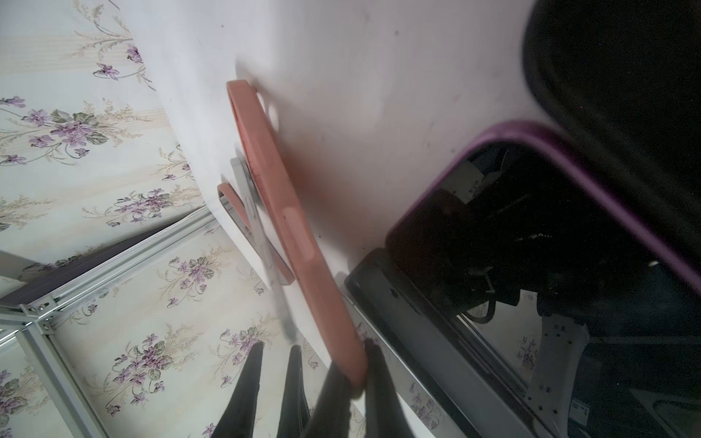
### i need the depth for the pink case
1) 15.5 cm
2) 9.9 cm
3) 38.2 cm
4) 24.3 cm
2)

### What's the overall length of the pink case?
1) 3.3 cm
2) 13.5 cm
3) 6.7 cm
2)

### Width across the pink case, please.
1.2 cm

